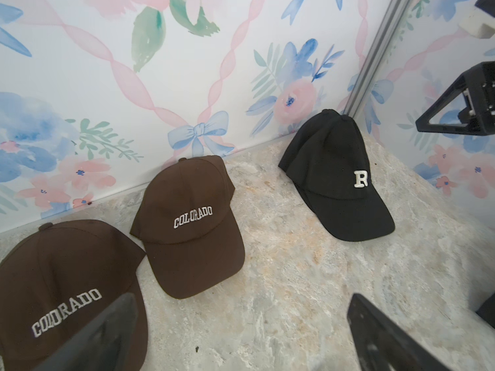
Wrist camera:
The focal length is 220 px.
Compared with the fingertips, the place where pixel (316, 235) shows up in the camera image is higher.
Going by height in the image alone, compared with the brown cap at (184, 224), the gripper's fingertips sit lower.
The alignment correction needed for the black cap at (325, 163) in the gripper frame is 6.7 in right and 3.8 in down.
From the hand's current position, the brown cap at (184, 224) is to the left.
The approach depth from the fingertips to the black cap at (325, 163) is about 13.9 in.
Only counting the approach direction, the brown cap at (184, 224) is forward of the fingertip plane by 9.2 in.
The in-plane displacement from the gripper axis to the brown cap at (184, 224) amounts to 3.8 in left and 5.8 in down.
